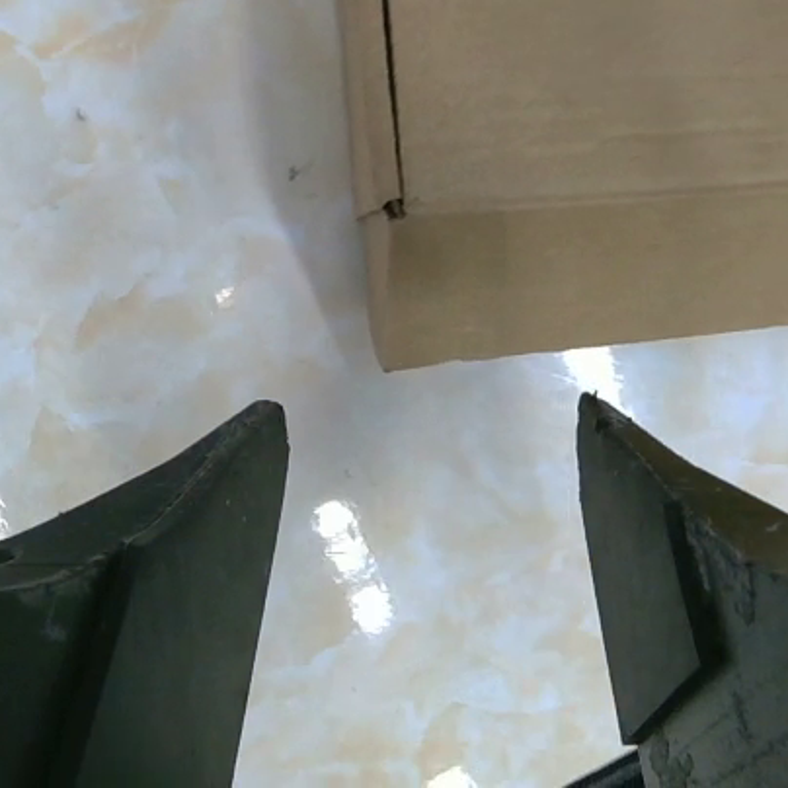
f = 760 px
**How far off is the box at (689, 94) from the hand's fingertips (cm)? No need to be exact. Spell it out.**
nine centimetres

